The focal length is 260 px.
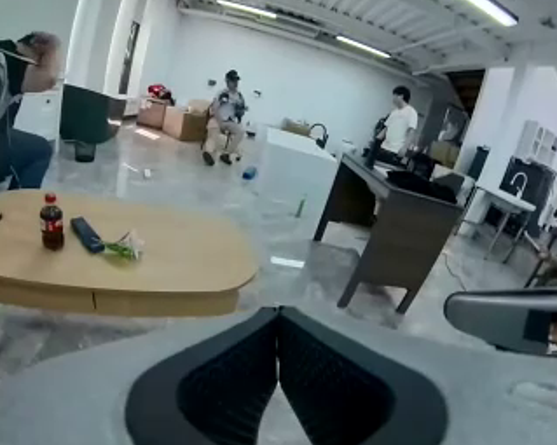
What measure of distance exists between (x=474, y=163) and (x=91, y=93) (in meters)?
5.40

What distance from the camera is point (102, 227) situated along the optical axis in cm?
78.3

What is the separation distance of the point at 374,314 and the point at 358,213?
824 mm

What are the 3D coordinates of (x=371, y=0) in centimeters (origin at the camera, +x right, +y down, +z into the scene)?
(142.3, -329.8, 300.4)

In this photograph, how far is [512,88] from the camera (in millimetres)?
2667

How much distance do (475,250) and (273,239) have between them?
2757 millimetres

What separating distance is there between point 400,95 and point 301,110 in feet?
7.62

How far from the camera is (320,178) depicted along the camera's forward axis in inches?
105.37

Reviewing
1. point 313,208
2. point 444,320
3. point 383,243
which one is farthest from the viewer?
point 313,208

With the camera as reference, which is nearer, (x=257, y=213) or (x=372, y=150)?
(x=372, y=150)

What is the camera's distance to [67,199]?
2.746 feet

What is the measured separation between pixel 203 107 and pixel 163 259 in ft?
12.97

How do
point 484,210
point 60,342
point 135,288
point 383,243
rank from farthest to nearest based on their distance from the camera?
point 484,210
point 383,243
point 60,342
point 135,288

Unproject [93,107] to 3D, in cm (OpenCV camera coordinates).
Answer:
(-197.4, -115.5, 228.1)

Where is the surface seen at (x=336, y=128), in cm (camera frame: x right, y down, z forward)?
(118.2, -190.5, 506.3)

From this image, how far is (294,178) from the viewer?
2.65m

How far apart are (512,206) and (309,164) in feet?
8.68

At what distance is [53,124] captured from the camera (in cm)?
192.9

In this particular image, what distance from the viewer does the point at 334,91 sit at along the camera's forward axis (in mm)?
4761

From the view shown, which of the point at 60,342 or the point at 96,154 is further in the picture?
the point at 96,154

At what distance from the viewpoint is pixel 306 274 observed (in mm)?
1709

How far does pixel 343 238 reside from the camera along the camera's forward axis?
2.35 meters
